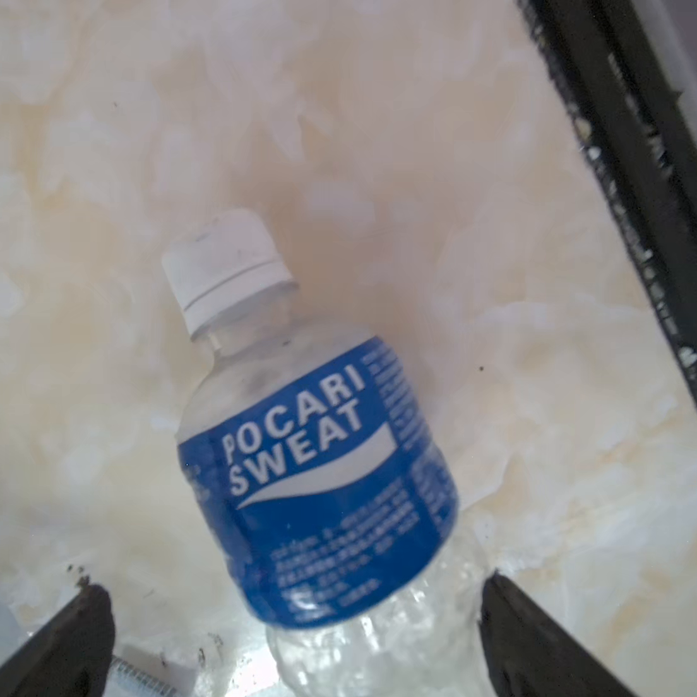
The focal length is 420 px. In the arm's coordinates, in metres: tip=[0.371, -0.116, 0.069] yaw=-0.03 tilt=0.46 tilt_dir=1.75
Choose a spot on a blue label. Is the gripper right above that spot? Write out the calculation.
Blue label: pixel (319, 477)
Spot straight below the gripper: (290, 601)
Offset right in the picture ~ 0.006 m
Offset up in the picture ~ 0.026 m
Picture right, in the arm's axes = (cos(yaw), sin(yaw)) = (cos(-0.03), sin(-0.03)) = (1.000, -0.030)
Picture up, in the arm's axes = (-sin(yaw), cos(yaw)) = (0.030, 1.000)
Move = offset right * picture right + offset up * picture up = 0.006 * (1.000, -0.030) + 0.026 * (0.030, 1.000) = (0.007, 0.026) m
Target = tip + move = (0.371, -0.116) + (0.007, 0.026) = (0.378, -0.090) m
Distance to move = sqrt(0.007**2 + 0.026**2) = 0.027 m
Lined up (within 0.02 m)? 0.027 >= 0.02, so no
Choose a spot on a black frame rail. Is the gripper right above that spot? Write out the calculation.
Black frame rail: pixel (685, 248)
Spot straight below the gripper: (290, 601)
Offset right in the picture ~ 0.140 m
Offset up in the picture ~ 0.087 m
Picture right, in the arm's axes = (cos(yaw), sin(yaw)) = (cos(-0.03), sin(-0.03)) = (1.000, -0.030)
Picture up, in the arm's axes = (-sin(yaw), cos(yaw)) = (0.030, 1.000)
Move = offset right * picture right + offset up * picture up = 0.140 * (1.000, -0.030) + 0.087 * (0.030, 1.000) = (0.143, 0.083) m
Target = tip + move = (0.371, -0.116) + (0.143, 0.083) = (0.514, -0.033) m
Distance to move = sqrt(0.143**2 + 0.083**2) = 0.165 m
Lined up (within 0.02 m)? 0.165 >= 0.02, so no
